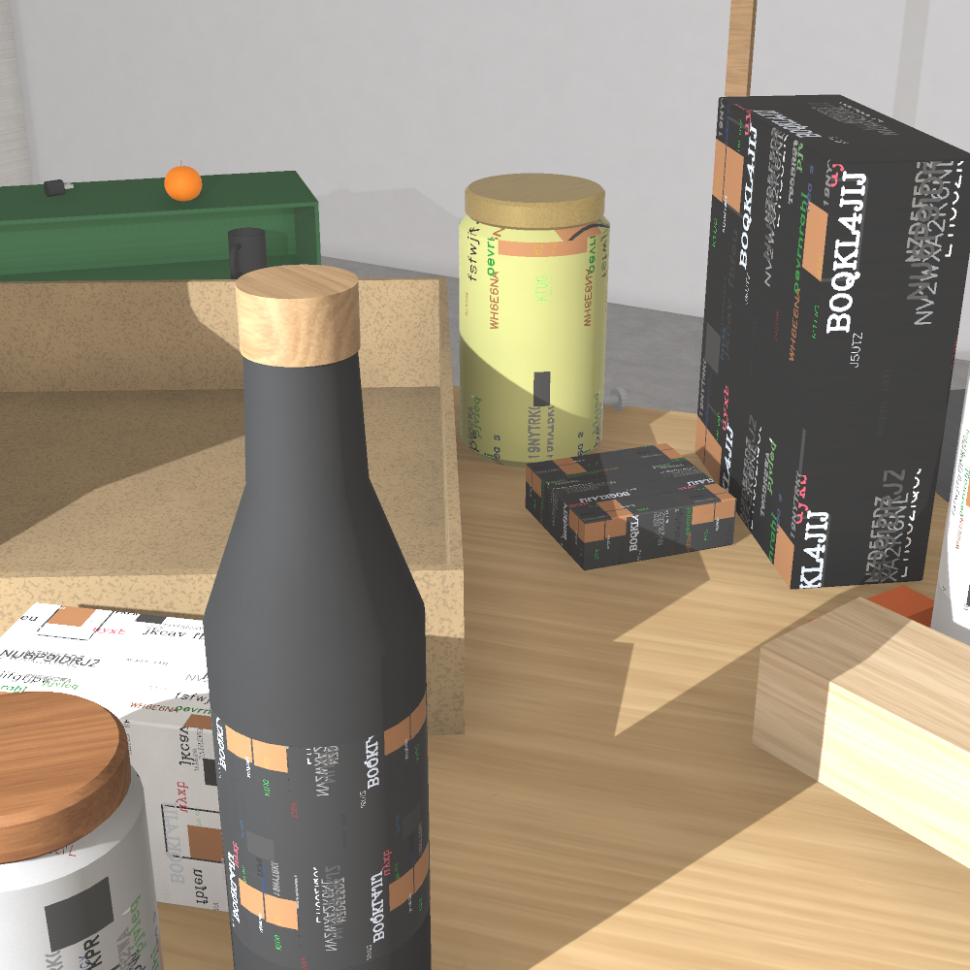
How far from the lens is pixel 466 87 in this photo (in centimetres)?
425.0

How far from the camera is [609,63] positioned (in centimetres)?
400.0

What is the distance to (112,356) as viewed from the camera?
0.92 m

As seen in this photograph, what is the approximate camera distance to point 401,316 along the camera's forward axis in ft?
3.01

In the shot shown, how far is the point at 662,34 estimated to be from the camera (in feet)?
12.78

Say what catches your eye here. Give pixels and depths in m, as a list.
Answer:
- box (629,505): 0.715 m

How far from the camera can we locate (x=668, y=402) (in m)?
3.52

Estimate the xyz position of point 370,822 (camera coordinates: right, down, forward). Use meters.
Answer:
(-0.031, 0.091, 0.387)

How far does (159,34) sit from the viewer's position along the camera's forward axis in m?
4.74

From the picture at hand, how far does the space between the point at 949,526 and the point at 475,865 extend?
9.75 inches

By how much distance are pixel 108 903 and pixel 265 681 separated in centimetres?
8.0

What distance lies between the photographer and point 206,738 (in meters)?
0.45

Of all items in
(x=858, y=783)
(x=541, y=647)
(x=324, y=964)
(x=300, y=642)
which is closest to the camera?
(x=300, y=642)

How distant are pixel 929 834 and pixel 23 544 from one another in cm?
45.7

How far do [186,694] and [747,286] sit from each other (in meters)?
0.39

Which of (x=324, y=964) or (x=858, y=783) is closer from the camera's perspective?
(x=324, y=964)

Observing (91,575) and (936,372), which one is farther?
(936,372)

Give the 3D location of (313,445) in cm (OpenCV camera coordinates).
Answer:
(-4.2, -1.0, 35.4)
